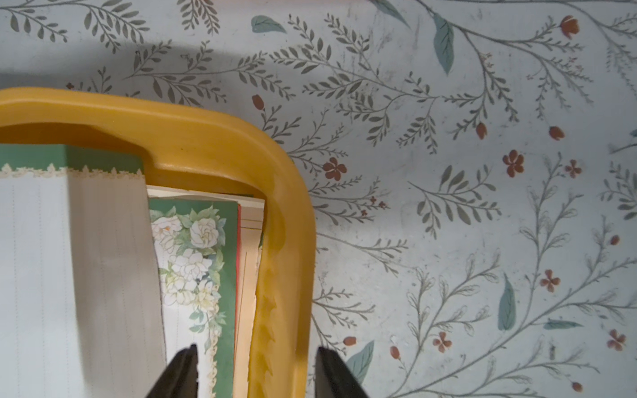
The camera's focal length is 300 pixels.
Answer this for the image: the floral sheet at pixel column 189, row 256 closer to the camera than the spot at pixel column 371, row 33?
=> Yes
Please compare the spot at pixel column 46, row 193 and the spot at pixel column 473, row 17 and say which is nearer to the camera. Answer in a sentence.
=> Comparing the spot at pixel column 46, row 193 and the spot at pixel column 473, row 17, the smaller distance from the camera belongs to the spot at pixel column 46, row 193.
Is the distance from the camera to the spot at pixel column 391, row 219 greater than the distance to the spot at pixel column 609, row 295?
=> No
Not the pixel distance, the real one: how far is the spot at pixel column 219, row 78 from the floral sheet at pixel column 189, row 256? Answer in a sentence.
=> From the spot at pixel column 219, row 78 to the floral sheet at pixel column 189, row 256 it is 0.11 m.
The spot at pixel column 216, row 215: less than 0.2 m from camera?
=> Yes
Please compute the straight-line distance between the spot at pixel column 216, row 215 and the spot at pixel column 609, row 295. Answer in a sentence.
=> The real-world distance between the spot at pixel column 216, row 215 and the spot at pixel column 609, row 295 is approximately 0.29 m.
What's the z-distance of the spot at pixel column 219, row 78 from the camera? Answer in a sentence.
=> The camera depth at the spot at pixel column 219, row 78 is 0.19 m.
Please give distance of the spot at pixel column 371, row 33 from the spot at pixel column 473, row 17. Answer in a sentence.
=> The spot at pixel column 371, row 33 and the spot at pixel column 473, row 17 sit about 0.08 m from each other.
